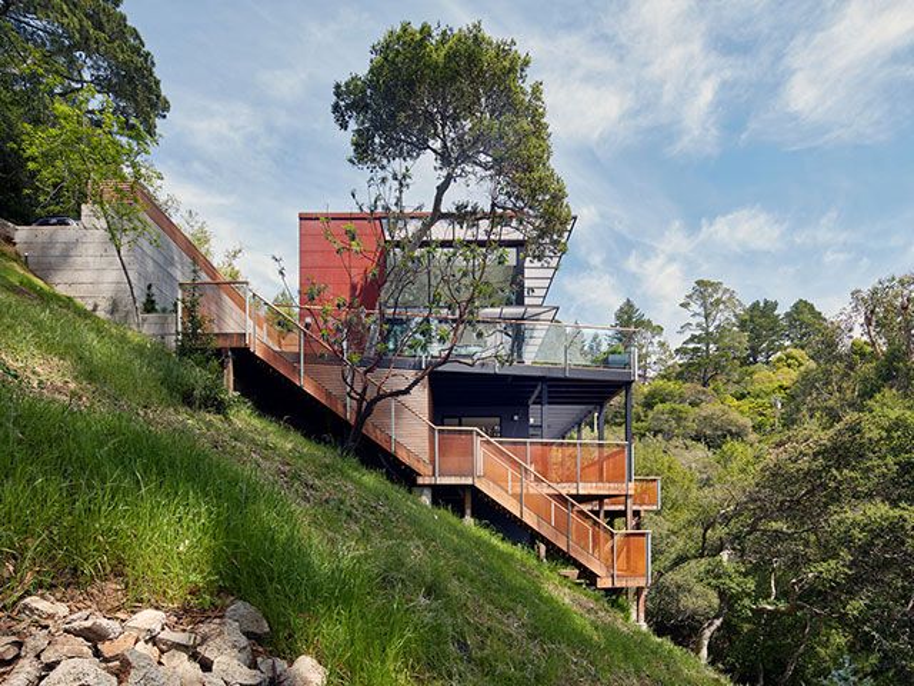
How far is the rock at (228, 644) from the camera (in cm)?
241.7
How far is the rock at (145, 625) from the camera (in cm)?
230.7
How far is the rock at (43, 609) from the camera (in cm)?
217.6
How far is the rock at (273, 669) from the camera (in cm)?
246.3
